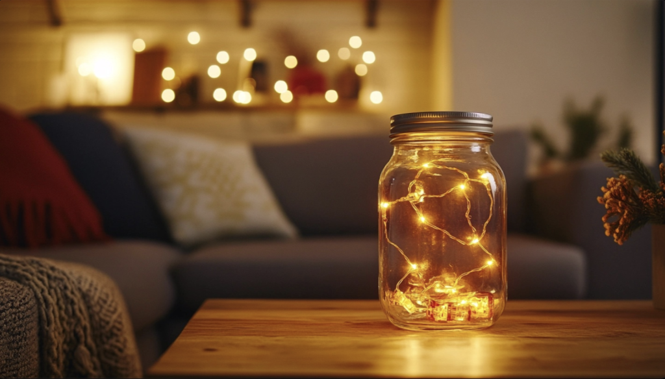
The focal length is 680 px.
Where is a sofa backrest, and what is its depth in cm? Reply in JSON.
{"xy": [355, 177], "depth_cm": 154.8}
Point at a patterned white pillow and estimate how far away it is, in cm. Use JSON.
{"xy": [208, 186], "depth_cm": 143.6}
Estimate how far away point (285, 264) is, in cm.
115.3
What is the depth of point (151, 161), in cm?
143.3
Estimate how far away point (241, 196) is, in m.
1.443
